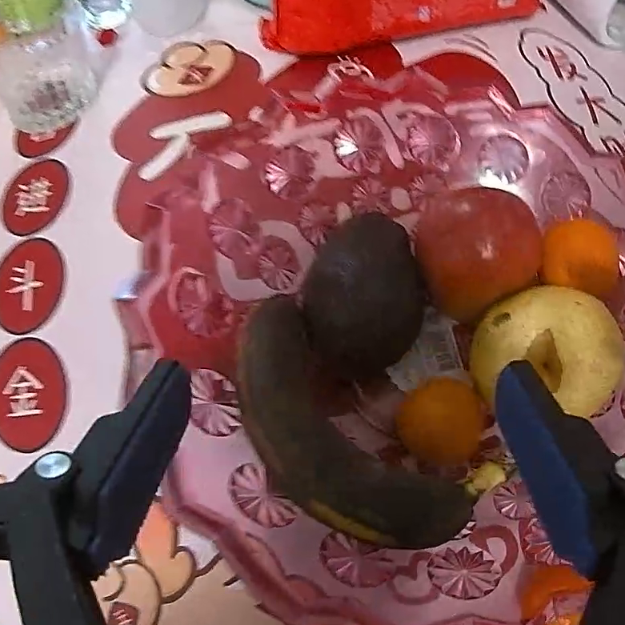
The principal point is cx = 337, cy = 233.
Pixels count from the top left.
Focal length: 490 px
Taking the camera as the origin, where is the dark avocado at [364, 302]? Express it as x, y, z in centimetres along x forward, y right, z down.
[20.7, 1.2, 2.6]
